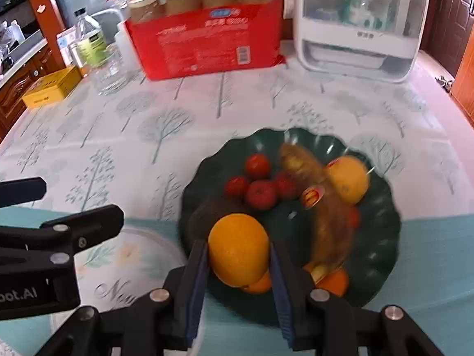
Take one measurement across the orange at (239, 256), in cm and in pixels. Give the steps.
Physical size ~ 3.7 cm
Endpoints: (235, 213), (243, 287)
Size in the image = sqrt((243 - 235)**2 + (287 - 213)**2) = 74 px
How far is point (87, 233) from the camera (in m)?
0.103
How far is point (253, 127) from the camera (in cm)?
37.0
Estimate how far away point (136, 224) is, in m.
0.287
